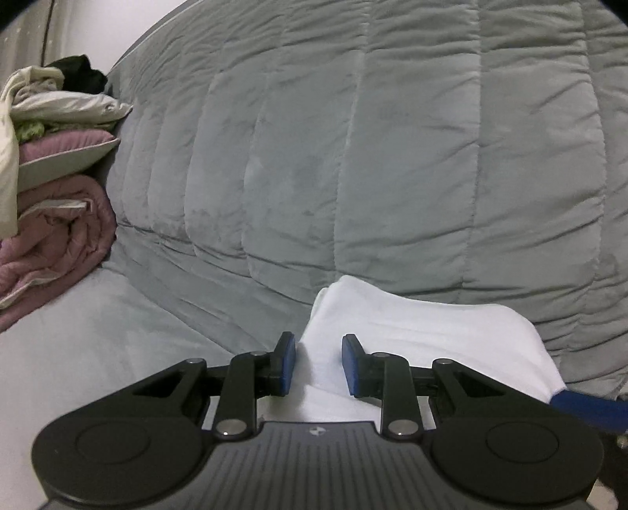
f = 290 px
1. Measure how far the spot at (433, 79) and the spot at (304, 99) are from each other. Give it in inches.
6.3 inches
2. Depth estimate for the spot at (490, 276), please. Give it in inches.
9.6 inches
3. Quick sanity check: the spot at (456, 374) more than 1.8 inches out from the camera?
yes
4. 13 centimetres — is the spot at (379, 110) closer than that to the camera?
no
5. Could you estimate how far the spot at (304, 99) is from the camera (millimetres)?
324 millimetres
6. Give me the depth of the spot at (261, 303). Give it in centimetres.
40.7 centimetres
